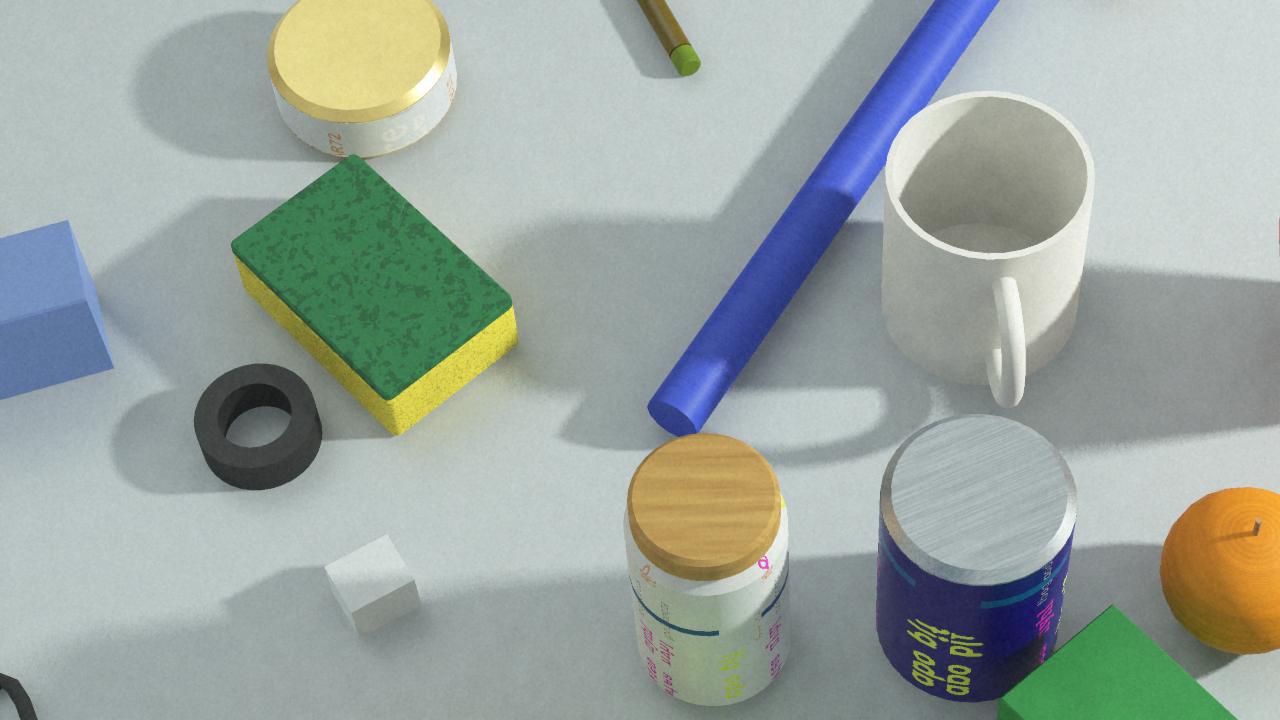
[request] Does the camera see the jar at <709, 568> at a greater distance than the mug at <985, 203>? True or false?
[reply] False.
[request] Depth estimate for the sponge at <376, 293>, please. In centimeters, please. Round it. Write numbers in words.
[reply] One hundred nineteen centimetres.
[request] camera to the point at <633, 91> distance pls
In centimeters, please. Round it. Write numbers in words.
[reply] One hundred twenty-eight centimetres.
[request] Report the depth value at the point at <423, 19>. In centimeters, please. Round it. Write numbers in words.
[reply] One hundred twenty-seven centimetres.
[request] distance camera the can at <362, 73>
In centimeters, please. Round it. Write numbers in words.
[reply] One hundred twenty-five centimetres.
[request] What's the spatial distance between the jar at <709, 568> and the can at <362, 73> (centimeters)? Round it. Write numbers in words.
[reply] Thirty-five centimetres.
